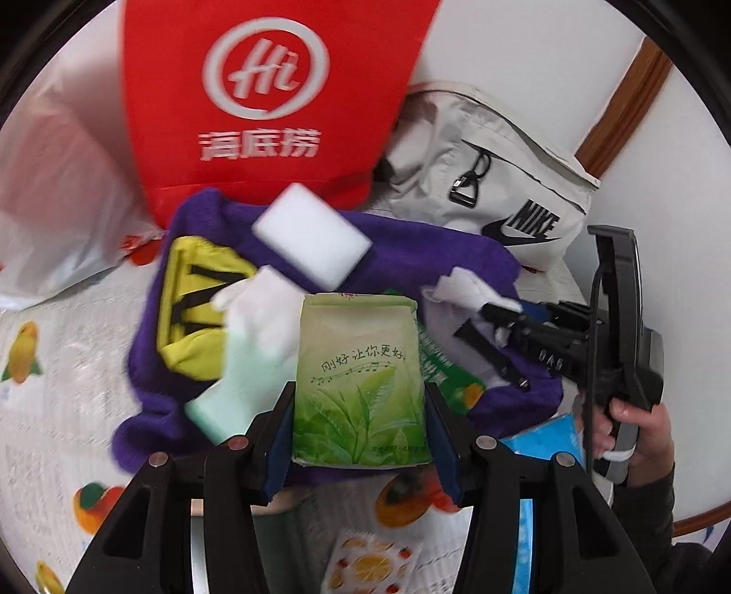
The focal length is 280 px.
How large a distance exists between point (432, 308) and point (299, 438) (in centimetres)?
18.9

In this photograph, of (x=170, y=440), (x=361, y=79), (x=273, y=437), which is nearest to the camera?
(x=273, y=437)

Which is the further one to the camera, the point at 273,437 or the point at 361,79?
the point at 361,79

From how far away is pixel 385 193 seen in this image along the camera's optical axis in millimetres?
321

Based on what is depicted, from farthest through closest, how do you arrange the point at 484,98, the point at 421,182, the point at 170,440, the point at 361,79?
the point at 421,182 → the point at 484,98 → the point at 361,79 → the point at 170,440

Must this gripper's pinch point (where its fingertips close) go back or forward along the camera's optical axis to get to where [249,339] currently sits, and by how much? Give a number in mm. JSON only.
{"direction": "forward", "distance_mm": 22}

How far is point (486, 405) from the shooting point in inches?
8.56

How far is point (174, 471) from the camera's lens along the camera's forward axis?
0.061 m

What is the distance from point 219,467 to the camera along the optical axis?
0.061 m

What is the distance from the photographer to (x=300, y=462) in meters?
0.095

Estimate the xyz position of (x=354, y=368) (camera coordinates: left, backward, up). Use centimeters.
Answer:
(0.3, -10.6, -1.9)

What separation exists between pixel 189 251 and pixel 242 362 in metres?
0.105

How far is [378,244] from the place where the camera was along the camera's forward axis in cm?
26.8

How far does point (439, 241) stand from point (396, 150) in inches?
4.23

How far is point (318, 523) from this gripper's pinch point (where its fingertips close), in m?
0.110

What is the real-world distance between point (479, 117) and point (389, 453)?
11.36 inches

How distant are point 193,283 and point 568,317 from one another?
0.312 meters

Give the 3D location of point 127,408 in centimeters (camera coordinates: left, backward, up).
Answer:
(17.2, -14.6, -6.7)

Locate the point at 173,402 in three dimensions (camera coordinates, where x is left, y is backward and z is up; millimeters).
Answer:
(109, -131, -49)

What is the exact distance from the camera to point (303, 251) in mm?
204

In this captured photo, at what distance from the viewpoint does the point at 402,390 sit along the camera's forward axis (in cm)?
10.5

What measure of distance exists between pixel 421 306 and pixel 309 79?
215 mm

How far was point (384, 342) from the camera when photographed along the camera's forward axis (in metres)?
0.113

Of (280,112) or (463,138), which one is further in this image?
(463,138)

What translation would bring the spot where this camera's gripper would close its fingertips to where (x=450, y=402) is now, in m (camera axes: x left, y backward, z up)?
(-0.071, -0.076, -0.032)

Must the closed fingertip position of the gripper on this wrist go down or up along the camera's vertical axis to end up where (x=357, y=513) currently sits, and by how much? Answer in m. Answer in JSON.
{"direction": "down", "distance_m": 0.101}

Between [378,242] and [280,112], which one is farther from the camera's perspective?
[378,242]
